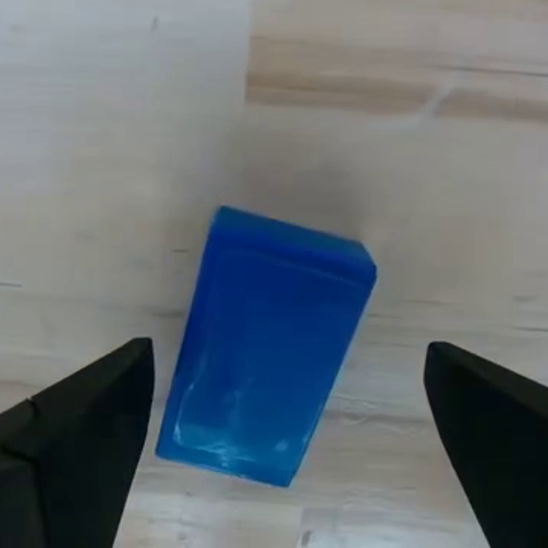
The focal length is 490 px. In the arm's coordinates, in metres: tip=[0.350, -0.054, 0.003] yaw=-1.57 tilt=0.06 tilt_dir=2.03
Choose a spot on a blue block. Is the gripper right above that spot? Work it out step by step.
Blue block: pixel (265, 349)
Spot straight below the gripper: (291, 359)
Offset right in the picture ≈ -0.005 m
Offset up in the picture ≈ 0.002 m
Picture right, in the arm's axes = (cos(yaw), sin(yaw)) = (cos(-1.57), sin(-1.57)) = (0.001, -1.000)
Picture up, in the arm's axes = (-sin(yaw), cos(yaw)) = (1.000, 0.001)
Move = offset right × picture right + offset up × picture up = -0.005 × (0.001, -1.000) + 0.002 × (1.000, 0.001) = (0.002, 0.005) m
New position = tip + move = (0.350, -0.054) + (0.002, 0.005) = (0.352, -0.049) m
Length of the move = √(0.002² + 0.005²) = 0.005 m
Lined up (within 0.02 m)? 0.005 < 0.02, so yes
